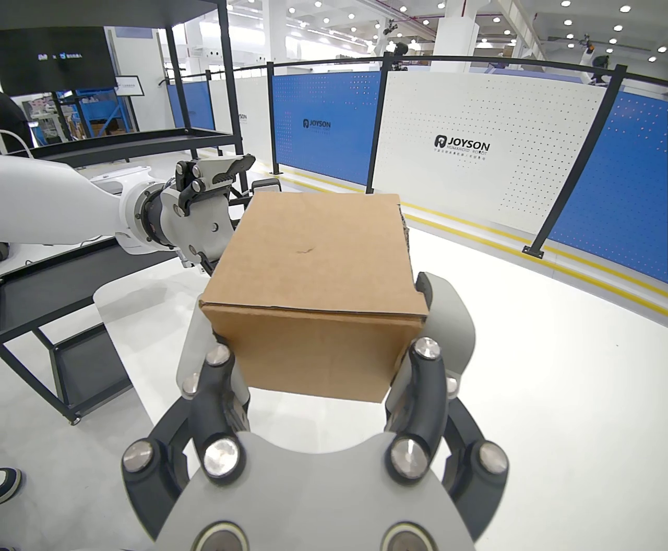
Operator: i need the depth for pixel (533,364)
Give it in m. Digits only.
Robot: 0.293
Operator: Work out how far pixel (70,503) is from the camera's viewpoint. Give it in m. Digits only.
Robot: 0.603
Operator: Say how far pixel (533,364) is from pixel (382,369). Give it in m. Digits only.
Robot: 0.305
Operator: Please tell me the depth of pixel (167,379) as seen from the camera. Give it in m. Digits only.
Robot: 0.260
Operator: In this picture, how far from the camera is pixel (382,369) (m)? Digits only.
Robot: 0.104
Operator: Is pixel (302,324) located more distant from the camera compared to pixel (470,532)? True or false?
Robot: True.
